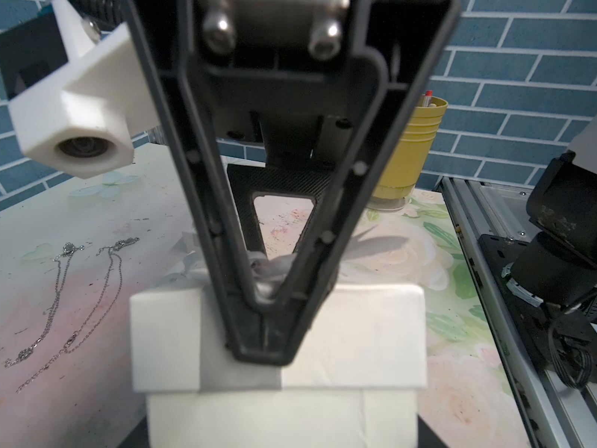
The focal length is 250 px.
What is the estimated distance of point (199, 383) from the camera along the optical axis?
6.2 centimetres

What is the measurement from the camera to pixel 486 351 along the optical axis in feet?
0.855

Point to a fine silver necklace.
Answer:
[56, 300]

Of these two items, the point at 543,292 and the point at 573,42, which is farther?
the point at 573,42

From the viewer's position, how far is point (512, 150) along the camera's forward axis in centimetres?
53.1

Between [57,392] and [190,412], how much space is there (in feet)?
0.738

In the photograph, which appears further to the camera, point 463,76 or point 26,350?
point 463,76

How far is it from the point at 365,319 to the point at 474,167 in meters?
0.617

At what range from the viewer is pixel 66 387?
0.187 m

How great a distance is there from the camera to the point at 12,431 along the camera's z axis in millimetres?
161

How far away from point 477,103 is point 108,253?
652 millimetres

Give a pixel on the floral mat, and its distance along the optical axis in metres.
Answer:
(6, 388), 0.181 metres

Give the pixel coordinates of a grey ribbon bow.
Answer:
(379, 247)

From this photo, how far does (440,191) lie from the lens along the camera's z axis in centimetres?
57.0

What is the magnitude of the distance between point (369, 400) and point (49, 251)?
0.419m

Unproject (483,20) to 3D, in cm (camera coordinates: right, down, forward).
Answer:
(29.2, -30.2, 44.8)

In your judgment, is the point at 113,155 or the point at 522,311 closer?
the point at 113,155

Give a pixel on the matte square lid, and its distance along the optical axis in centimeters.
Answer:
(356,334), 6.3 centimeters

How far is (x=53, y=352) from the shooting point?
20.7 centimetres

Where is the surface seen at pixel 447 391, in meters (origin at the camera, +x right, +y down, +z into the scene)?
(0.131, 0.139, 0.225)

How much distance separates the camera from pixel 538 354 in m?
0.254
